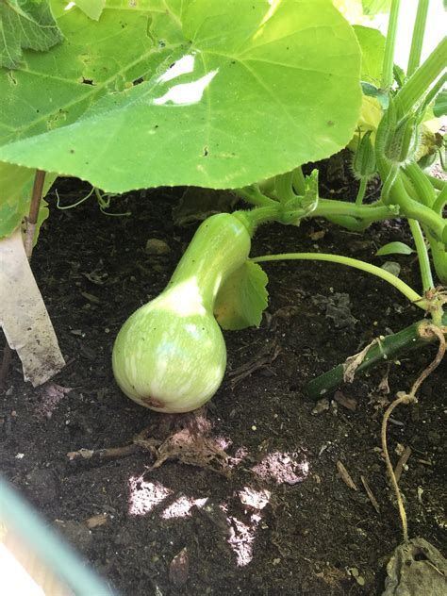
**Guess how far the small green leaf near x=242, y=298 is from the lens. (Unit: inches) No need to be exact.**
~36 in

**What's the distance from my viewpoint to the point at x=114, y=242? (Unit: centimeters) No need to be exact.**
~100 cm

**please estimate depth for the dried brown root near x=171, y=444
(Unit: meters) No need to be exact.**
~0.81 m

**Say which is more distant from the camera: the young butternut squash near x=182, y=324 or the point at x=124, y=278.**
The point at x=124, y=278

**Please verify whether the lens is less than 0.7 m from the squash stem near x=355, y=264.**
No

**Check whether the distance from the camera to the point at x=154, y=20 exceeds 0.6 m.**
Yes

